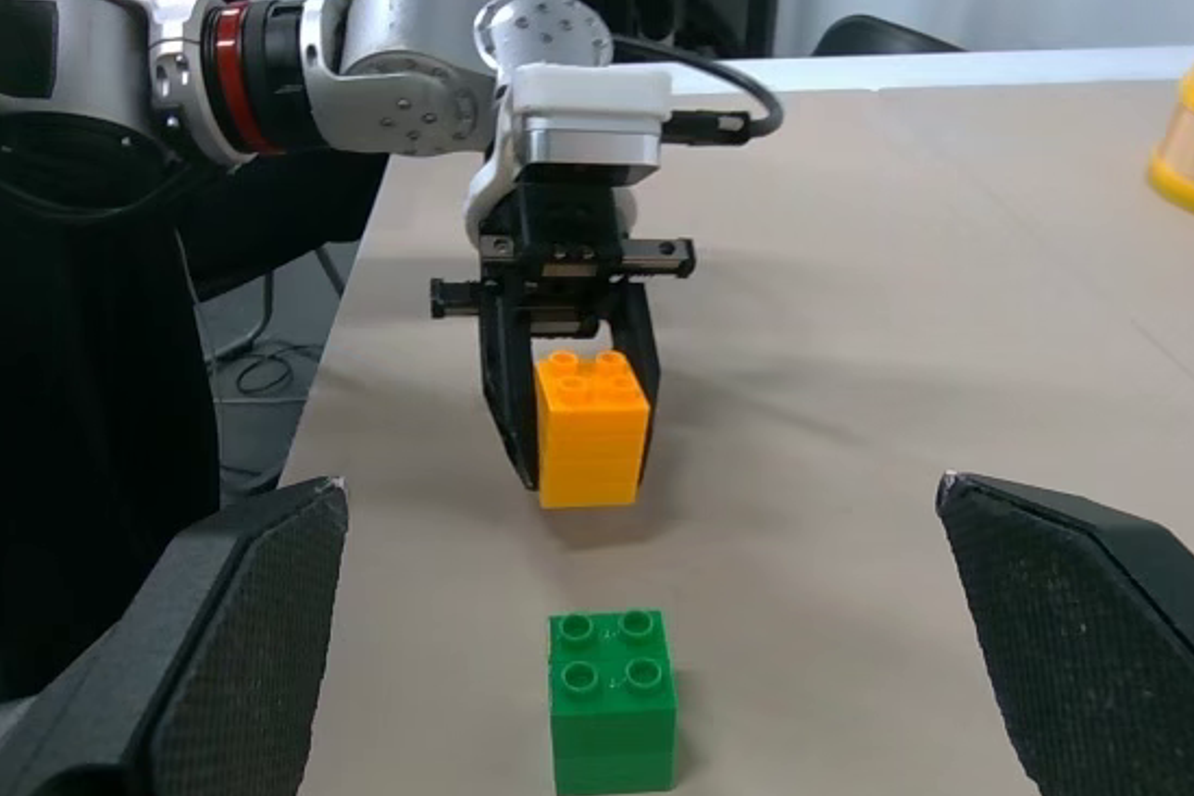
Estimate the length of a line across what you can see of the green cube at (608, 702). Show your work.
True size ≈ 2.8 cm
Edge pixels: (551, 706), (675, 698)
Size in pixels = sqrt((675 - 551)^2 + (706 - 698)^2) = 124 px
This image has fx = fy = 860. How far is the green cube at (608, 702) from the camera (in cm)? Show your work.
Depth = focal length * true size / size in pixels = 860 * 2.8 / 124 = 19.4 cm
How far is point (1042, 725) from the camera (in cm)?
8.1
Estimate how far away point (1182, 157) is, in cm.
52.1
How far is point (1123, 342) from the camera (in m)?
0.396
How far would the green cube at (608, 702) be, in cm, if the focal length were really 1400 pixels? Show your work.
Depth = focal length * true size / size in pixels = 1400 * 2.8 / 124 = 31.6 cm
